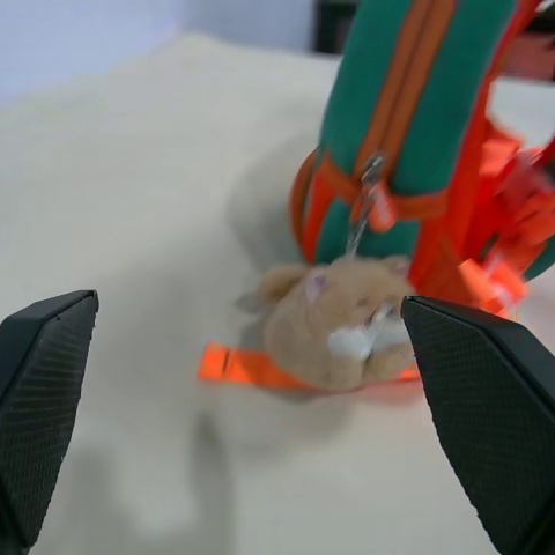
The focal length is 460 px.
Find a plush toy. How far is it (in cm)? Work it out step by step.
Pixel: (333, 328)
Edge pixels: (332, 263), (346, 388)
Size in the image = sqrt((346 - 332)^2 + (388 - 263)^2) = 126 px
True size ≈ 5.7 cm
Depth = focal length * true size / size in the image = 460 * 5.7 / 126 = 20.8 cm
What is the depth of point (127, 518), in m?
0.186
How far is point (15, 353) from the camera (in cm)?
6.9
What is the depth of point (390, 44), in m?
0.172
